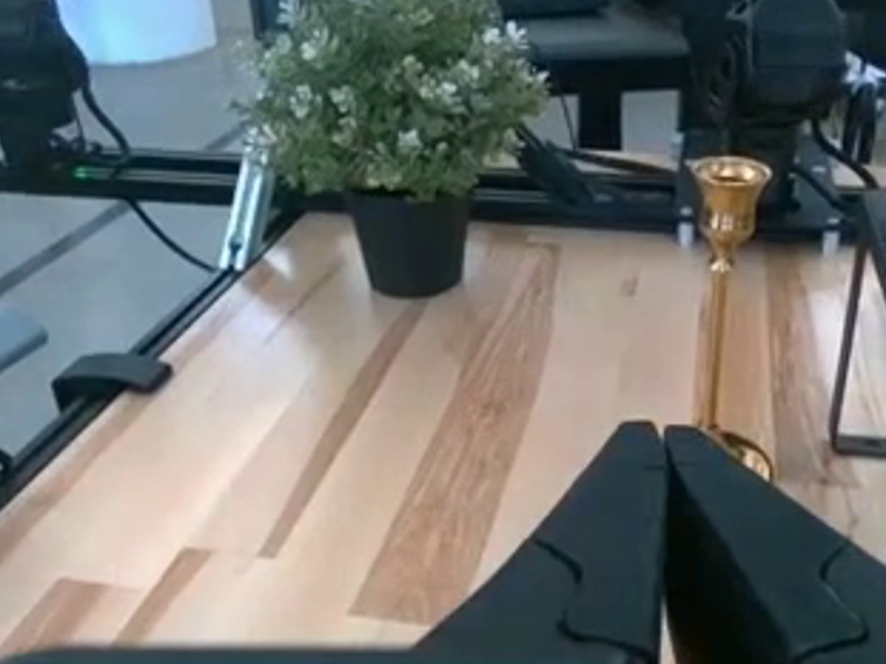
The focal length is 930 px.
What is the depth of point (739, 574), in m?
0.068
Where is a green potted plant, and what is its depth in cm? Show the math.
Location: (397, 95)
Edges: (262, 49), (492, 161)
Span in pixels = √((492 - 262)² + (161 - 49)²) = 256 px
True span ≈ 14.7 cm
Distance from the camera = focal length · true span / span in pixels = 930 · 14.7 / 256 = 53.4 cm
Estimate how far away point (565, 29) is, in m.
1.044
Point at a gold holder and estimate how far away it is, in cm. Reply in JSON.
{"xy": [727, 175], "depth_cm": 39.1}
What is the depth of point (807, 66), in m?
0.623
